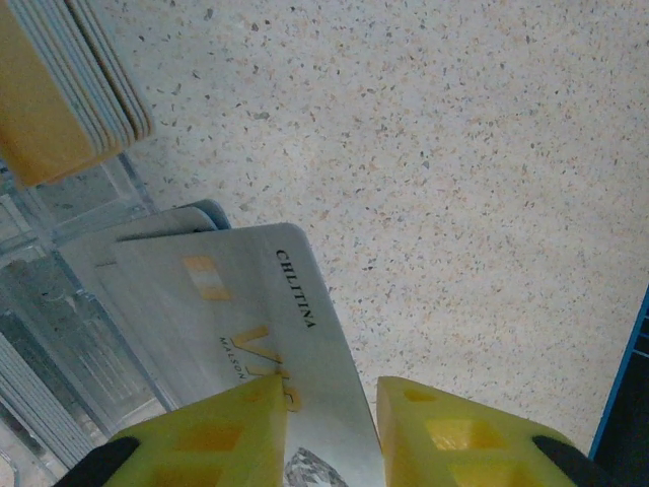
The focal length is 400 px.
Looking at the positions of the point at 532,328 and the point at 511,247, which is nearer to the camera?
the point at 511,247

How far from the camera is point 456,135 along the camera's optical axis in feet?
0.789

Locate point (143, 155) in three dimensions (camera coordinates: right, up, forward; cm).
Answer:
(-7.9, 4.0, 17.0)

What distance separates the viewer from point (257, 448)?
6.2cm

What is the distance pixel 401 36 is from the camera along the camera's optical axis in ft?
0.692

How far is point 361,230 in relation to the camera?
0.740 feet

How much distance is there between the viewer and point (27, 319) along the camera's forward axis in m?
0.164

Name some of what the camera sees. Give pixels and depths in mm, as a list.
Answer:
- tray (71, 335): 173 mm
- pale grey-white card (233, 304): 90 mm

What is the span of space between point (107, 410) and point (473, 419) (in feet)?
0.589

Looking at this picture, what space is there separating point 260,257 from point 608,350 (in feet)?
1.366

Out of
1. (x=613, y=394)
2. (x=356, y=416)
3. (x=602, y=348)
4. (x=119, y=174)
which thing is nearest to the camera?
(x=356, y=416)

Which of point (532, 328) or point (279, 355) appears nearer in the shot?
point (279, 355)

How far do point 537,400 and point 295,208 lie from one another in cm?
28.1

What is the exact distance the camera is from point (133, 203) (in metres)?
0.173

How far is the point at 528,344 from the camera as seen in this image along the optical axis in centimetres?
31.4

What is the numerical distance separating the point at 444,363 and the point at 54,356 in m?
0.230

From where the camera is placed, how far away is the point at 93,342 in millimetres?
177

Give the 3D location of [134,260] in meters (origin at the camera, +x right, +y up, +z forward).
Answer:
(-0.052, -0.003, 0.107)
